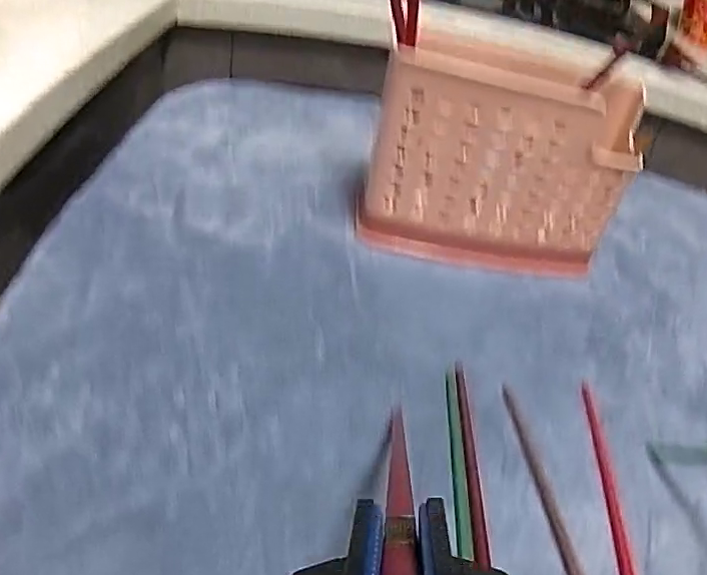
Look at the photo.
<question>Need to know how much deeper point (566, 122) is than point (526, 531). Round it. Answer in a sentence.</question>
<answer>Compared with point (526, 531), point (566, 122) is farther from the lens by 3 inches.</answer>
<question>Which of point (664, 261) or point (351, 314) is the shorter distance from the camera? Answer in a sentence.</question>
<answer>Between point (664, 261) and point (351, 314), the one closer to the camera is point (351, 314).</answer>
<question>Please report the distance between the lens and point (118, 345). Round it. Answer in a sentence.</question>
<answer>Seen from the camera, point (118, 345) lies at a depth of 13 inches.</answer>
<question>Need depth of point (495, 315) from the camera. Round it. Answer in a sentence.</question>
<answer>Relative to the camera, point (495, 315) sits at a depth of 16 inches.</answer>
<question>Report the point-to-point distance between point (118, 345) and point (351, 314). Round it. Answer in a sentence.</question>
<answer>Point (118, 345) and point (351, 314) sit about 6 inches from each other.</answer>
<question>Less than 16 inches between the lens and point (635, 213)? Reply YES or NO.</question>
<answer>NO</answer>
<question>Measure how far point (566, 122) and point (635, 213) are from each other. Round it. Answer in a sentence.</question>
<answer>distance from point (566, 122) to point (635, 213) is roughly 9 inches</answer>
<question>distance point (526, 531) and point (495, 315)
Round it. Answer in a sentence.</question>
<answer>The actual distance between point (526, 531) and point (495, 315) is close to 6 inches.</answer>
